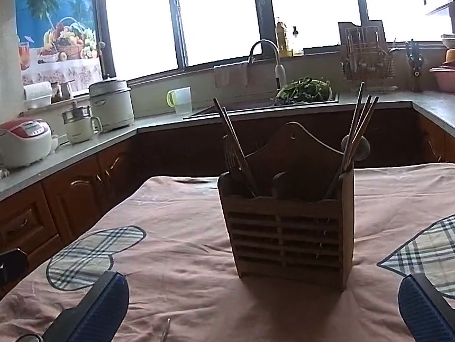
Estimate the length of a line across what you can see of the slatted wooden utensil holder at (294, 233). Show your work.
Physical span: about 18.8 cm
Edge pixels: (286, 124), (286, 278)
Span in the image = 278 - 124 = 154 px
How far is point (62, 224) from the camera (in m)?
1.169
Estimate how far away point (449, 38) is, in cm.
167.4
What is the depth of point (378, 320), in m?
0.300
